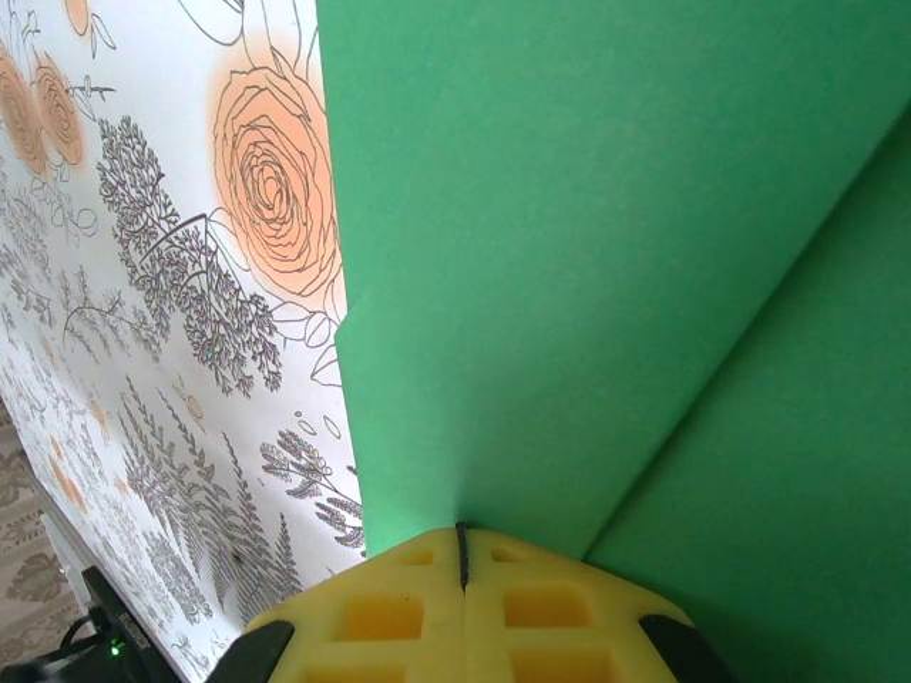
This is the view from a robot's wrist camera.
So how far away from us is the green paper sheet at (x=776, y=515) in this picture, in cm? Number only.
5.7
